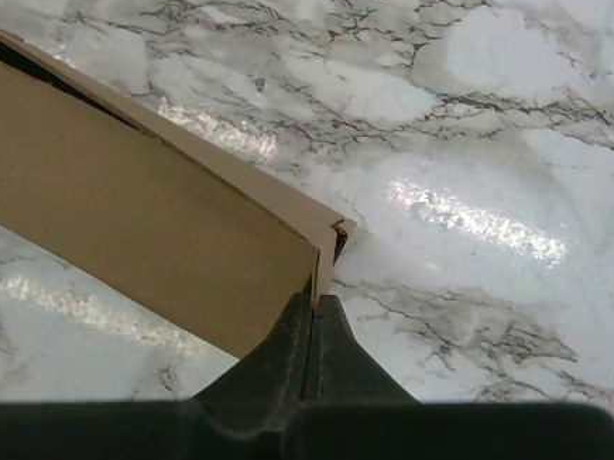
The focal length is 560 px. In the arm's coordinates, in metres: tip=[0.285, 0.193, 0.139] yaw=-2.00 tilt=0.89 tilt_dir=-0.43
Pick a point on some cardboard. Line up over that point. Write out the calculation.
Cardboard: pixel (191, 232)
Where the gripper would land: (325, 280)
Error right in the image: about -0.038 m
Error up in the image: about 0.021 m
Image right, in the arm's axes = (cos(yaw), sin(yaw)) = (cos(-2.00), sin(-2.00)) = (-0.416, -0.909)
Image up, in the arm's axes = (-sin(yaw), cos(yaw)) = (0.909, -0.416)
Move = error right * image right + error up * image up = -0.038 * (-0.416, -0.909) + 0.021 * (0.909, -0.416) = (0.035, 0.026) m
Goal = tip + move = (0.285, 0.193) + (0.035, 0.026) = (0.320, 0.219) m
Distance to move = sqrt(0.035^2 + 0.026^2) = 0.044 m
Already lined up (within 0.02 m)? 0.044 >= 0.02, so no
